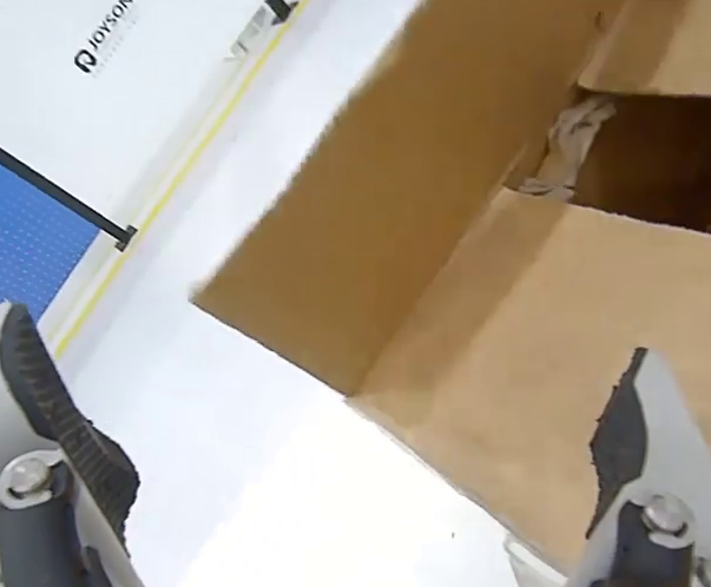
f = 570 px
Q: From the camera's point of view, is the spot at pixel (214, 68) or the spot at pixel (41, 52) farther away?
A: the spot at pixel (214, 68)
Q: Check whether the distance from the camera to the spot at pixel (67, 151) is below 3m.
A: yes
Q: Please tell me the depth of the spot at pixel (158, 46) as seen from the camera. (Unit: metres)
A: about 2.67m
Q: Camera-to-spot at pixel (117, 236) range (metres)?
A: about 2.75m
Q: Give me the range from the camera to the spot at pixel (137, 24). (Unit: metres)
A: about 2.59m
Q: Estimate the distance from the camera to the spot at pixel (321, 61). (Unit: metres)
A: about 2.49m
